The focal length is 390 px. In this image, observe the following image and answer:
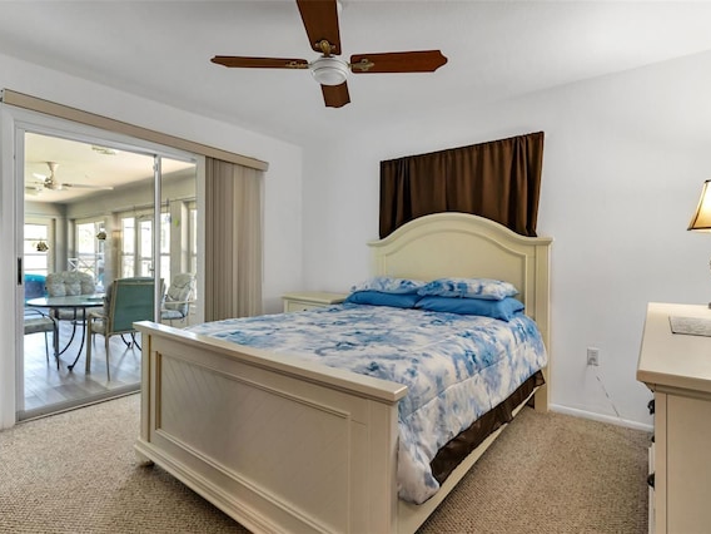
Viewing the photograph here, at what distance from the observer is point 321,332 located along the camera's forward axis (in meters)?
2.08

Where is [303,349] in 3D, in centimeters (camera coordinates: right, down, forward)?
(-23, 36, 171)

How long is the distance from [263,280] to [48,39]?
8.10 feet

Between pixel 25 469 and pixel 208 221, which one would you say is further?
pixel 208 221

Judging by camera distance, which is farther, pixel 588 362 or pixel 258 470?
pixel 588 362

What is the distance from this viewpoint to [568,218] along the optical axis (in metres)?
2.78

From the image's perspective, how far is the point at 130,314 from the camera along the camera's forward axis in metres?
3.35

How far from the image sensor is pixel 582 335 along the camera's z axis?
272 centimetres

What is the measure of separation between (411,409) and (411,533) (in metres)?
0.43

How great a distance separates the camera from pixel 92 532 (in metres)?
1.57

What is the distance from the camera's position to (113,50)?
2419 millimetres

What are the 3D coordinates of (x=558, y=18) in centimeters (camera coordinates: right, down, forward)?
(107, -131, 202)

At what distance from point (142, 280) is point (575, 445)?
3.47 metres

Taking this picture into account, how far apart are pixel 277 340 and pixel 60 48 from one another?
225 cm

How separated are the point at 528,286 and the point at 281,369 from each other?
2120 mm

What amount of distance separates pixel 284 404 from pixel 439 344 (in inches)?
29.8

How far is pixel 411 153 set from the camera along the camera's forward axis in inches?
141

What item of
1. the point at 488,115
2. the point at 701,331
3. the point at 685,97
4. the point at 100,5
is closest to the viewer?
the point at 701,331

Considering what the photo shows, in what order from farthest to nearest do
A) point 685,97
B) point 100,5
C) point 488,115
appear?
point 488,115
point 685,97
point 100,5

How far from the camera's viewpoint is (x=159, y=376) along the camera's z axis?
6.61 ft

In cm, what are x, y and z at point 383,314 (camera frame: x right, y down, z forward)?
(20, 33, 270)

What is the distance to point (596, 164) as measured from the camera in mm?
2667

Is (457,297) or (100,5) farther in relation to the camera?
(457,297)
